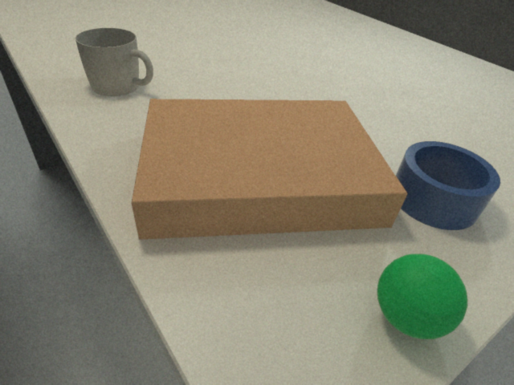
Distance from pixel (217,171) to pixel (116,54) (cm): 27.6
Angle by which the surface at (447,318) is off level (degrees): 64
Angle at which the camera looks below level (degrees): 41
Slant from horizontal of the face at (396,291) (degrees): 62
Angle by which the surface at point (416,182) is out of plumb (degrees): 0
